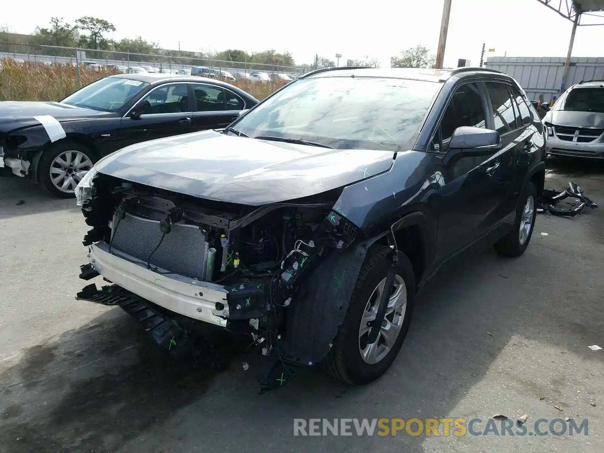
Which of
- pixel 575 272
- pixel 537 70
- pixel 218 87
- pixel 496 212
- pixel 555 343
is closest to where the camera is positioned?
pixel 555 343

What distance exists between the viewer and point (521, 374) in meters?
3.27

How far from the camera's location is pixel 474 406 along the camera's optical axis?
2.90 metres

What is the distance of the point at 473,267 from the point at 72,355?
156 inches

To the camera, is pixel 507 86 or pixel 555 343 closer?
pixel 555 343

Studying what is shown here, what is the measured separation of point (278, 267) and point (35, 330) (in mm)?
2091

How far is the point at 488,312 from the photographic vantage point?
13.6ft

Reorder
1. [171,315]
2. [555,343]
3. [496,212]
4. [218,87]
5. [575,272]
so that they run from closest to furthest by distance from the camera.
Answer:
[171,315] < [555,343] < [496,212] < [575,272] < [218,87]

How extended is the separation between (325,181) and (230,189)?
50 centimetres

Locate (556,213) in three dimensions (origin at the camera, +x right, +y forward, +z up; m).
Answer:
(3.94, 7.39, 0.20)

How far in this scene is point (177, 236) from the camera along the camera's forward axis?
8.98 ft

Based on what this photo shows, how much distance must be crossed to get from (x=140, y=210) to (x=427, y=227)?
187cm

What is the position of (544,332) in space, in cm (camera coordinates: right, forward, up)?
(196, 385, -85)

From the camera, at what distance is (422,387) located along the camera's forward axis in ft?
10.0

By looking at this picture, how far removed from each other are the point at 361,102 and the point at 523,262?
297 centimetres

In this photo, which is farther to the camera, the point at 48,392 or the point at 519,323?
the point at 519,323

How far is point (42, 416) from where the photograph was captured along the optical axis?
2639mm

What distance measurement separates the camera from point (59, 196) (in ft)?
22.4

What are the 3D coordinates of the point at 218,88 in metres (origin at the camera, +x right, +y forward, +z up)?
(-1.47, 8.34, 2.42)

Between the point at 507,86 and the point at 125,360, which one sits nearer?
the point at 125,360

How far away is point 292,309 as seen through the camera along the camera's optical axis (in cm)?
258

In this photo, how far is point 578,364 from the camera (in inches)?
135

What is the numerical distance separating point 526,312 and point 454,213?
1.35 metres
